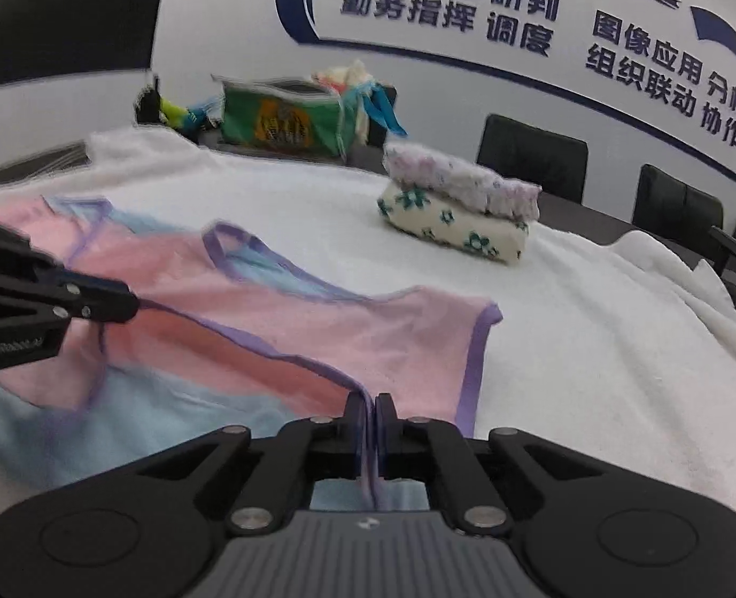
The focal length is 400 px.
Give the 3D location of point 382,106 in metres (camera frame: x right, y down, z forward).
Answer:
(0.029, -0.401, 0.763)

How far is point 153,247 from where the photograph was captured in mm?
288

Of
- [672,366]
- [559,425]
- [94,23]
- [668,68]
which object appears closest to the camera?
[559,425]

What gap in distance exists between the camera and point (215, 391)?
16.2 cm

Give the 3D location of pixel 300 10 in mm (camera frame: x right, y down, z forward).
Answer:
(-479, -2027, 2233)

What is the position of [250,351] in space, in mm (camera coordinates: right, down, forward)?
(-55, 24, 178)

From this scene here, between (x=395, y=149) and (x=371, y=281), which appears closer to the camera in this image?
(x=371, y=281)

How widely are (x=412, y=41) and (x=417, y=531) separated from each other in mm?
2756

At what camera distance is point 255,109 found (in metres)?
0.706

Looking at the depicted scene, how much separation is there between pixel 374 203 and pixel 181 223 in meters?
0.252

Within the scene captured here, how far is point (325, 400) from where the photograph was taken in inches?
6.55

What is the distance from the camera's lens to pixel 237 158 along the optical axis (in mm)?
606

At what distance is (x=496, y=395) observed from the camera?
22.8cm

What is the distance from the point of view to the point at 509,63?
2104 mm

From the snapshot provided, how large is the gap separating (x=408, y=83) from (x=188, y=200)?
2343mm

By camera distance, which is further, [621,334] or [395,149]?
[395,149]

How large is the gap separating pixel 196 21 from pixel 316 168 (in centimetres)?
262.9

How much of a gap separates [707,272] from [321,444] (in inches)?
26.17

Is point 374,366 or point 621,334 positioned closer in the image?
point 374,366

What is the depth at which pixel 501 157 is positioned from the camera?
5.006 ft

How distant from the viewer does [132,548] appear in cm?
4.2

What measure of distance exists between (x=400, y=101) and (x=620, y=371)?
251.8cm

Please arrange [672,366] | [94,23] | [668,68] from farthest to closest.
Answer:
[668,68]
[94,23]
[672,366]
